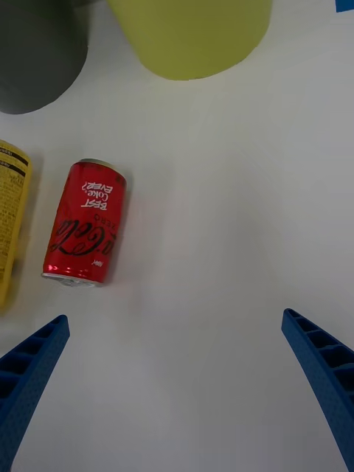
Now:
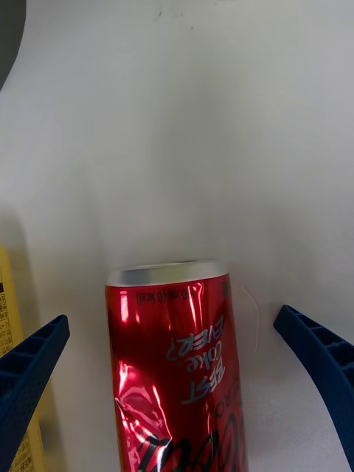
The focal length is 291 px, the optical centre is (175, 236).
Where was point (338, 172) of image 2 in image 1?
[193, 154]
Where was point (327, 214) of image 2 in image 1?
[183, 171]
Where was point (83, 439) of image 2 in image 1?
[33, 268]
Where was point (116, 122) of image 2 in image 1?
[105, 118]
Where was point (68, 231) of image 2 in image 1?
[64, 163]
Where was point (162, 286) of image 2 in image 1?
[89, 162]
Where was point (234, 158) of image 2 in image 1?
[151, 141]
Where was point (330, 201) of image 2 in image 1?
[186, 165]
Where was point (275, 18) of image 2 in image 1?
[186, 88]
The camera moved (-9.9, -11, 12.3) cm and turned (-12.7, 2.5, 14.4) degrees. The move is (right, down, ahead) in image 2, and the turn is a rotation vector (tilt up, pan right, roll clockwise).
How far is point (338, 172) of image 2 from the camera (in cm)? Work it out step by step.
Match in image 1: (193, 154)
Lens distortion: small
Without the rotation = (193, 154) rotated by (12.7, -2.5, -14.4) degrees = (150, 79)
Shift in x = 150 - 338 = -188 px
Pixels from centre = 150 - 175 = -25 px
Depth = (focal length * move right - pixels from centre * move ahead) / shift = (291 * (-9.9) - (-25) * 12.3) / (-188) = (-2880.9 - (-307.5)) / (-188) = -2573.4 / (-188) = 13.7 cm
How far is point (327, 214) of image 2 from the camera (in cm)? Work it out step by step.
Match in image 1: (183, 171)
Lens distortion: small
Without the rotation = (183, 171) rotated by (12.7, -2.5, -14.4) degrees = (144, 101)
Shift in x = 144 - 327 = -183 px
Pixels from centre = 144 - 175 = -31 px
Depth = (focal length * move right - pixels from centre * move ahead) / shift = (291 * (-9.9) - (-31) * 12.3) / (-183) = (-2880.9 - (-381.3)) / (-183) = -2499.6 / (-183) = 13.7 cm
